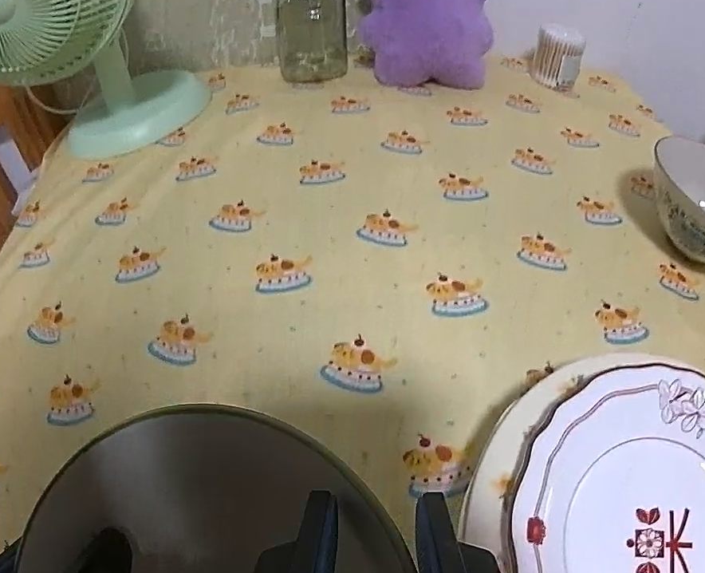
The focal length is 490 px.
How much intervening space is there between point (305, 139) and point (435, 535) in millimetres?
403

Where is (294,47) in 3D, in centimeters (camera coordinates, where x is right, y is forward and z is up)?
(-6.3, 48.5, 26.1)

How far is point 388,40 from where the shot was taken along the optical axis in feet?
1.552

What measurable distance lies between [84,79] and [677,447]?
0.733 m

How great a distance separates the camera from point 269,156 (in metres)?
0.427

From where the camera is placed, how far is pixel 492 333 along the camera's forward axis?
11.59 inches

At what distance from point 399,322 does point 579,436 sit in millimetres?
133

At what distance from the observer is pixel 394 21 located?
46.2 centimetres

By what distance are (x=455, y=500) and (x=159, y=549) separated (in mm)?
156

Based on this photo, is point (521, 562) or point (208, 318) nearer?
point (521, 562)

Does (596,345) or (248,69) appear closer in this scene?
(596,345)

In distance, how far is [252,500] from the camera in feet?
0.392

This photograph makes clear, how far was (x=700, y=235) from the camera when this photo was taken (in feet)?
0.946

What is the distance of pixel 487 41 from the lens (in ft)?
1.547

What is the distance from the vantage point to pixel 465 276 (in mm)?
325

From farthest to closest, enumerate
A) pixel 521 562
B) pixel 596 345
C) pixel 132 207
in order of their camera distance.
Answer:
pixel 132 207 → pixel 596 345 → pixel 521 562

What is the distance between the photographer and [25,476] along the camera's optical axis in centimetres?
24.0

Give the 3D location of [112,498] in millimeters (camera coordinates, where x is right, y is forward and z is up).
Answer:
(-72, 123, -59)

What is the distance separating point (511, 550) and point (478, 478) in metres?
0.037

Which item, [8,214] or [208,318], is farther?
[8,214]

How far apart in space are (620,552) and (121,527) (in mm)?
212

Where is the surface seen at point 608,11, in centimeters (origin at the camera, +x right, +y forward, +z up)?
(32.7, 52.2, 38.9)

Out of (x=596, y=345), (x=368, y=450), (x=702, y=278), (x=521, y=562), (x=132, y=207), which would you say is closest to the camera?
(x=521, y=562)
